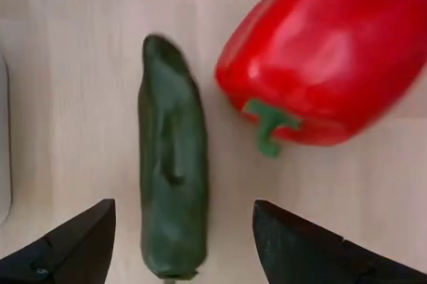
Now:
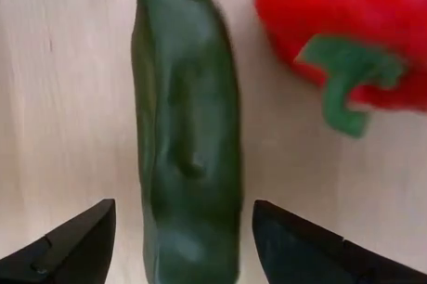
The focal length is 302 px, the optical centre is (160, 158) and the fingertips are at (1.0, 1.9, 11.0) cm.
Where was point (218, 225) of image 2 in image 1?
[193, 218]
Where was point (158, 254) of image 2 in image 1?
[150, 238]
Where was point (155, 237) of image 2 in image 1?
[149, 227]
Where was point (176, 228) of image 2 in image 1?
[163, 220]
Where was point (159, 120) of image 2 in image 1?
[154, 147]
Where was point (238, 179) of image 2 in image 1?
[206, 185]
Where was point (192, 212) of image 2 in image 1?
[175, 208]
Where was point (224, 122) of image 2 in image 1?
[196, 150]
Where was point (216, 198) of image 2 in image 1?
[192, 198]
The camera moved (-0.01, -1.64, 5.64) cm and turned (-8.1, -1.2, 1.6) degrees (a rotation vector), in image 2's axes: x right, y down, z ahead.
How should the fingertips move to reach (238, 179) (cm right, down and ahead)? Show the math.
Same point in image 1: (206, 185)
Lens distortion: small
Without the rotation = (206, 185) rotated by (8.1, 1.2, -1.6) degrees = (213, 141)
Disparity in y = 141 − 179 = -38 px
Pixels from centre = 141 − 158 = -17 px
Depth = (focal length × move down − pixels from centre × move ahead) ÷ disparity = (302 × (-1.64) − (-17) × 5.64) ÷ (-38) = (-495.28 − (-95.88)) ÷ (-38) = -399.4 ÷ (-38) = 10.5 cm
Right of the camera = (x − centre x) × depth ÷ focal length = (238 − 160) × 10.5 ÷ 302 = 2.7 cm
Down from the camera = (y − centre y) × depth ÷ focal length = (179 − 158) × 10.5 ÷ 302 = 0.7 cm
Offset = (right, down, depth) − fingertips = (2.7, 0.7, 10.5) − (1.0, 1.9, 11.0) = (1.7, -1.2, -0.5) cm
Between the fingers? maybe
